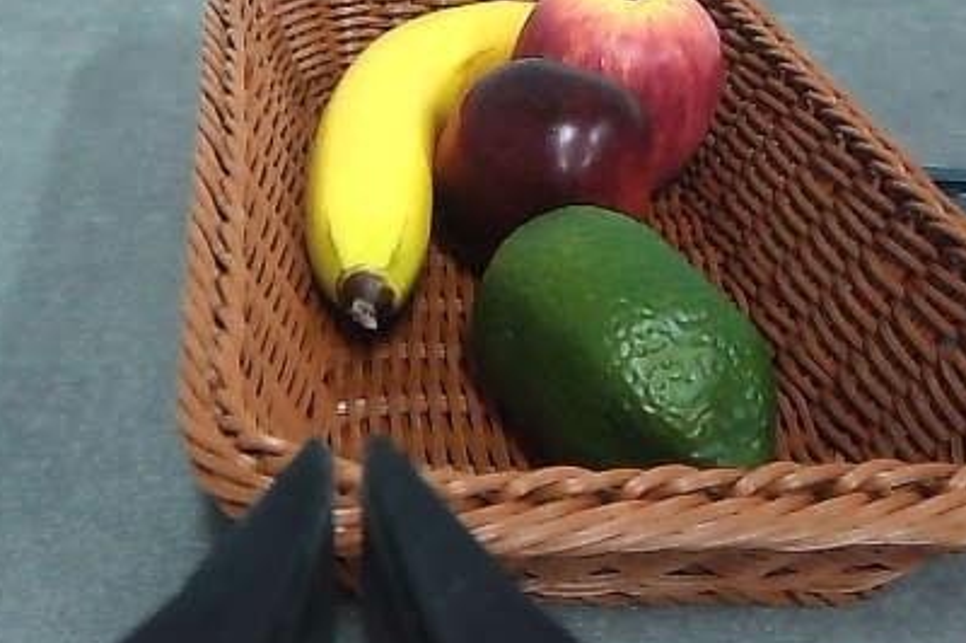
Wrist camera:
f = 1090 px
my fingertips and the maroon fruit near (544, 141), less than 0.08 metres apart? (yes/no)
No
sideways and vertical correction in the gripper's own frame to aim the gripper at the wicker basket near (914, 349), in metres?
right 0.137 and down 0.056
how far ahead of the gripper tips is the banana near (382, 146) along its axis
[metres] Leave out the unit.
0.202
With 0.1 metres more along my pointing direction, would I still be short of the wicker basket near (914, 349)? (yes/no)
Yes
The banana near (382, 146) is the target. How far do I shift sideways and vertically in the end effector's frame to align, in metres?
right 0.009 and down 0.025
